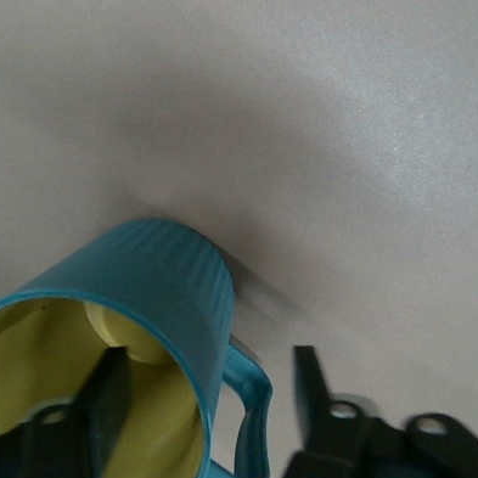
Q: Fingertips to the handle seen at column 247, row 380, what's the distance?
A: about 0.061m
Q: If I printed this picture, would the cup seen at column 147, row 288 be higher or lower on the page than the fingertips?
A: higher
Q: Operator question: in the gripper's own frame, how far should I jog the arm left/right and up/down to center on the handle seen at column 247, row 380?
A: 0.014m to the right; 0.031m down
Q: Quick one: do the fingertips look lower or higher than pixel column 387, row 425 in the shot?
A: higher
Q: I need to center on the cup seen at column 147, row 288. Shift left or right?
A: left
